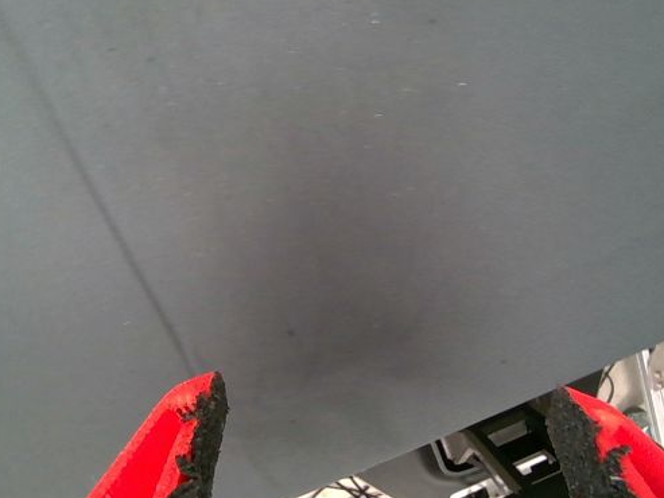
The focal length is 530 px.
Operator: Compute the depth of the spot at pixel (125, 393) in camera coordinates. (Unit: inches)
Robot: ~9.3 inches
Operator: Tell me the distance between the camera and the spot at pixel (3, 124). (Unit: inches)
Robot: ~8.0 inches
Operator: As seen in the photo, which lies farther from the camera: the mat at (332, 189) or the spot at pixel (523, 390)?
Robot: the spot at pixel (523, 390)
Operator: What distance separates the spot at pixel (350, 401) from the camera, in inches?
Robot: ~10.0 inches
